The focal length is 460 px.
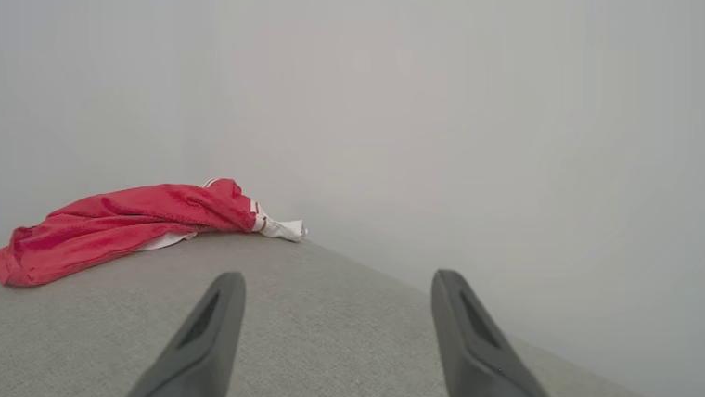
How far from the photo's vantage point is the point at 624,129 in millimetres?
487

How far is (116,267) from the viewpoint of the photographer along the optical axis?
460mm

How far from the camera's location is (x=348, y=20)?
65.6 centimetres

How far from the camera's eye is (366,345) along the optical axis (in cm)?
38.3

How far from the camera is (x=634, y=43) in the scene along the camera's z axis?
47.0 cm

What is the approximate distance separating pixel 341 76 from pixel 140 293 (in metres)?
0.417

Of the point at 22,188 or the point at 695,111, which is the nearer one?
the point at 695,111

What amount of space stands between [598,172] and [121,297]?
1.632 feet

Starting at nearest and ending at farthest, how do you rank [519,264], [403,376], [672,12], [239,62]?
[403,376] < [672,12] < [519,264] < [239,62]

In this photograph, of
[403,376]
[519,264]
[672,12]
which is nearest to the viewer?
[403,376]

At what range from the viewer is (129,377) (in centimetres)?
31.6

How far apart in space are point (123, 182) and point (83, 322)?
2.310ft

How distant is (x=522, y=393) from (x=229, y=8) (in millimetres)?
847

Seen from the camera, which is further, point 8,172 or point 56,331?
point 8,172

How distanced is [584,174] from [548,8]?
0.184 metres

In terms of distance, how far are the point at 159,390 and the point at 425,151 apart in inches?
22.45

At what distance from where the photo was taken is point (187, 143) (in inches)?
37.17

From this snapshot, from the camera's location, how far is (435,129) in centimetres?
60.6

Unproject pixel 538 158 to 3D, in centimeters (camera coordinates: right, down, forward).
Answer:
(21.2, -4.6, 54.1)

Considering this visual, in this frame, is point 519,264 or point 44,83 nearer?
point 519,264

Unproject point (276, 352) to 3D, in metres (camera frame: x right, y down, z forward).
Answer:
(-0.060, 0.121, 0.358)

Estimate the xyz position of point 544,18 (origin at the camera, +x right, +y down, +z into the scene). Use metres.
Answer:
(0.206, -0.195, 0.510)

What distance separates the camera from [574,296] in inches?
21.51
